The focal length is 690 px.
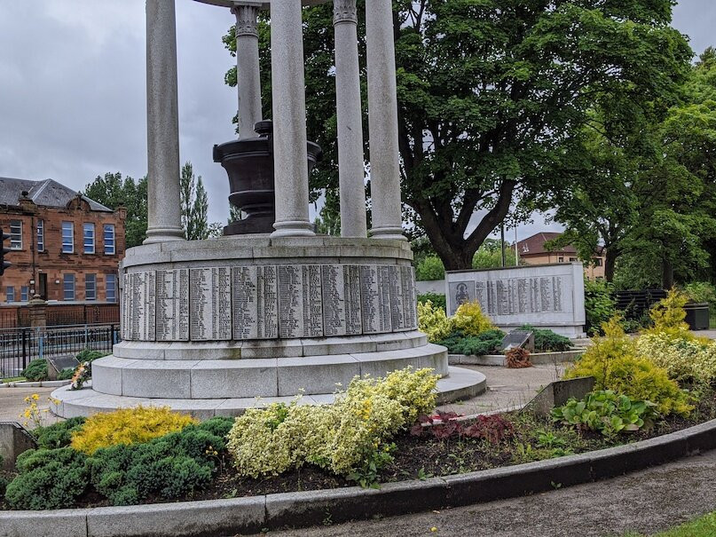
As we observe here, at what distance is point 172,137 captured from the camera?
12382mm

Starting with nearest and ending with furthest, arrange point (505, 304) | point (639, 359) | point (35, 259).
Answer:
point (639, 359) < point (505, 304) < point (35, 259)

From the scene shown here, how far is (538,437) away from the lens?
24.7ft

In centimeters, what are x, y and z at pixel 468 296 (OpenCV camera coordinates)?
(407, 102, 2592)

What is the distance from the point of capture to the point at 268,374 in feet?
32.2

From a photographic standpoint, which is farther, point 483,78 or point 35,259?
point 35,259

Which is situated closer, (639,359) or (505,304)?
(639,359)

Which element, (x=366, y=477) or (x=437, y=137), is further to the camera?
(x=437, y=137)

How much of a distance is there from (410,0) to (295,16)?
17138mm

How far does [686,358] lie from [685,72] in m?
21.0

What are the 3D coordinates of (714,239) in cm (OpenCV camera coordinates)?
(2026, -167, 4050)

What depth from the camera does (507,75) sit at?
25.4 metres

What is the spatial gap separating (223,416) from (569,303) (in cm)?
1793

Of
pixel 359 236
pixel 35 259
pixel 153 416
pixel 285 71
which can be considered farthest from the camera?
pixel 35 259

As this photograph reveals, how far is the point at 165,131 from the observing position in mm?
12298

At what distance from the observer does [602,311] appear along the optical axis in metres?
25.9

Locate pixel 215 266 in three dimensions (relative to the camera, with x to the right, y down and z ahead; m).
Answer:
(-2.24, -0.03, 10.72)

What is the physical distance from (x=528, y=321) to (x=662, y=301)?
37.3 ft

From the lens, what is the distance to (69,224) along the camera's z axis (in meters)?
53.1

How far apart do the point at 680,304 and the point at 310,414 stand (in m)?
8.95

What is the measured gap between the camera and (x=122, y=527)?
18.3ft

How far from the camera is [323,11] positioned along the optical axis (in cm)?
2626

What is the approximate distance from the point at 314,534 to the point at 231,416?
109 inches
